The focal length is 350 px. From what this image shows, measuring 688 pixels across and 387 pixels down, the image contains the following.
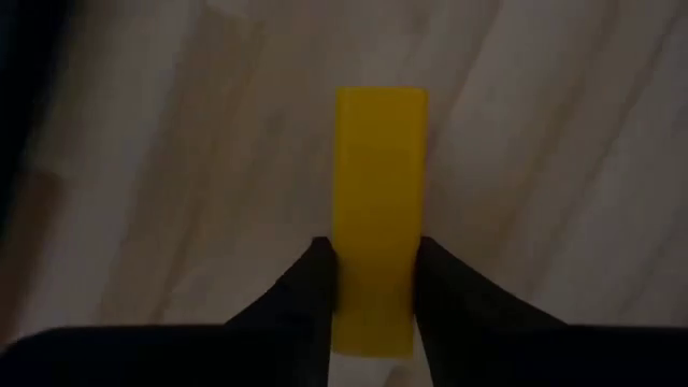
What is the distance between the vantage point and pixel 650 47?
112 mm

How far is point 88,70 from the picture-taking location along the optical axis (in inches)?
4.60

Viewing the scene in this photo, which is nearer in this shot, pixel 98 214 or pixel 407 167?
pixel 407 167

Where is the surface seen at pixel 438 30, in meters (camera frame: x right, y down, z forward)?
(0.030, -0.054, 0.113)

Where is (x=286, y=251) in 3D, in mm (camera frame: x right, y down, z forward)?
(-21, 19, 125)

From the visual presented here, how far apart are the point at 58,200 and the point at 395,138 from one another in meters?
0.122

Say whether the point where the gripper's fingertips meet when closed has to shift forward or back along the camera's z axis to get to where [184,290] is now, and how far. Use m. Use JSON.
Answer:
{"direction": "forward", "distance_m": 0.018}

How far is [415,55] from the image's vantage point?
11.4 cm

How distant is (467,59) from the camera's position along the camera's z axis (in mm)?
114

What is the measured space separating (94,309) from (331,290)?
103 mm

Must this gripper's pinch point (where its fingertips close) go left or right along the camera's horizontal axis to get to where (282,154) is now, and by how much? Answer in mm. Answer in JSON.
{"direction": "left", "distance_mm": 32}

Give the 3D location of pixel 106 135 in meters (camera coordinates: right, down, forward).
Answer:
(-0.083, -0.021, 0.120)

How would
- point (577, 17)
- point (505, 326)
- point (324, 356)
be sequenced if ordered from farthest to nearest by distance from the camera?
point (577, 17) → point (324, 356) → point (505, 326)

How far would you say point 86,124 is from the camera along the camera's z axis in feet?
0.392

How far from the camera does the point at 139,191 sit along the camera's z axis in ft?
0.402

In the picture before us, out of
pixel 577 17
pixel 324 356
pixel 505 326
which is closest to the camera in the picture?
pixel 505 326

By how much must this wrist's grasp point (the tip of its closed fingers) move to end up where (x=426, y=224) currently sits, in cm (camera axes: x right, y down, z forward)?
(1.8, -0.9, 1.2)

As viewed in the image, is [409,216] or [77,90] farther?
[77,90]

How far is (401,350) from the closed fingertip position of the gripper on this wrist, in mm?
28

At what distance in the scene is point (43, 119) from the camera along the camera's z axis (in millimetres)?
120

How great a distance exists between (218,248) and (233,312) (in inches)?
0.97

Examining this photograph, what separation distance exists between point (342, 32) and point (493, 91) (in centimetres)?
5.4

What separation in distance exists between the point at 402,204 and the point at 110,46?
0.363 feet

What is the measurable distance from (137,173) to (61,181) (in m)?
0.028

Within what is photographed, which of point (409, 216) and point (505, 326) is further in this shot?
point (409, 216)

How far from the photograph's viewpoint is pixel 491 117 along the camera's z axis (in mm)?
116

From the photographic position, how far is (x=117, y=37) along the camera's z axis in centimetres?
11.5
